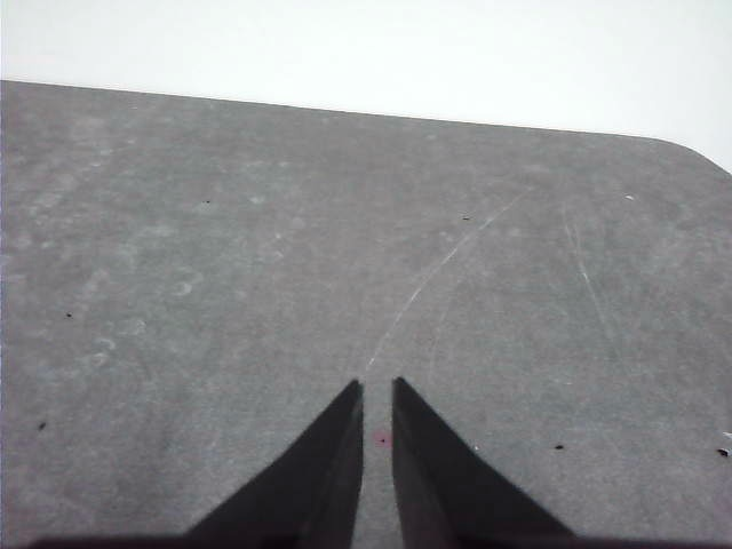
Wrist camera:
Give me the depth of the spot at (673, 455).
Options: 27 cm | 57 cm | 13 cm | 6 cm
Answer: 27 cm
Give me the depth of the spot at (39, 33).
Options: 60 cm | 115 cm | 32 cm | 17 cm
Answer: 60 cm
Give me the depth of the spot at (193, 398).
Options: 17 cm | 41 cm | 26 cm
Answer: 26 cm
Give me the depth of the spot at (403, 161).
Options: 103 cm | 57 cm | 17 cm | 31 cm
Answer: 57 cm
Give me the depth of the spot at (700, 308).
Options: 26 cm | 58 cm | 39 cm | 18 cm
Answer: 39 cm
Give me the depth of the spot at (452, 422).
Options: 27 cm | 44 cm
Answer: 27 cm
